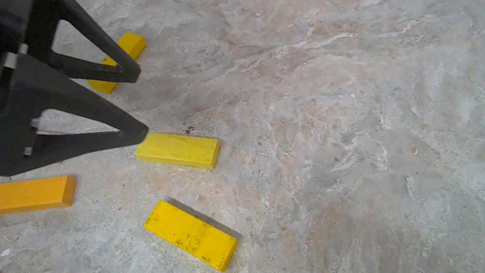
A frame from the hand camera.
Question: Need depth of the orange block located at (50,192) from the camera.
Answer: About 0.311 m from the camera.

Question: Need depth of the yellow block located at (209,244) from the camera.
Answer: About 0.277 m from the camera.

